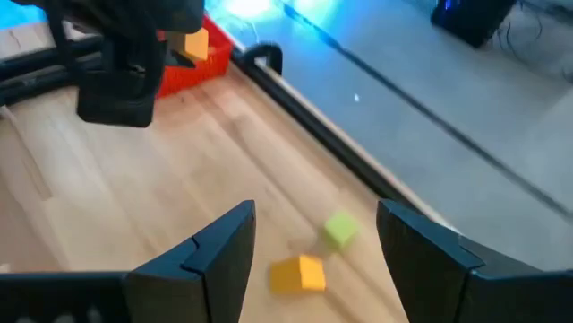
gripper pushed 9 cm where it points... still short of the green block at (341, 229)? yes
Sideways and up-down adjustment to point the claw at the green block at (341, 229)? 4.3 cm to the right, 12.3 cm down
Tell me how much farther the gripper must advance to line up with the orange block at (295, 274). 13.6 cm
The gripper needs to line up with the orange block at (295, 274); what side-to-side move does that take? 0.7 cm to the left
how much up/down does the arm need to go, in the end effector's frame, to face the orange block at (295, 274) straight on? 15.0 cm down
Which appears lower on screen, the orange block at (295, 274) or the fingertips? the orange block at (295, 274)
